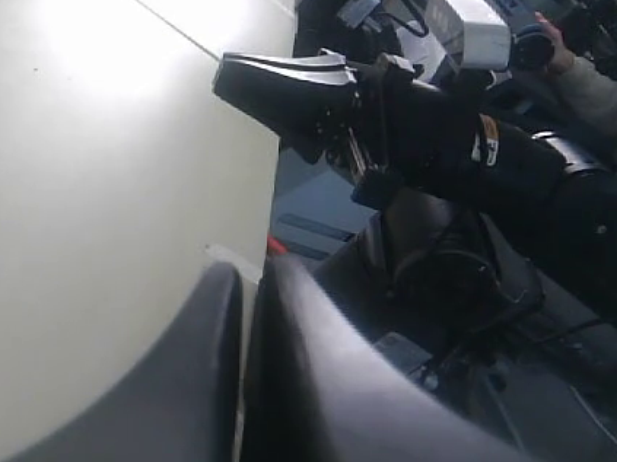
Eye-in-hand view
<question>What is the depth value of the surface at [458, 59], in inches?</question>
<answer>14.1in</answer>
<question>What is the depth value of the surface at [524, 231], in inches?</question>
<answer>18.5in</answer>
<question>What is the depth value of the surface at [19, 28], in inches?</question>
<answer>22.7in</answer>
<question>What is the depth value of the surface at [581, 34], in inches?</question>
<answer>65.0in</answer>
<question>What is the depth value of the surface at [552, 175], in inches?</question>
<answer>17.4in</answer>
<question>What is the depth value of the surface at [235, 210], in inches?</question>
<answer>24.5in</answer>
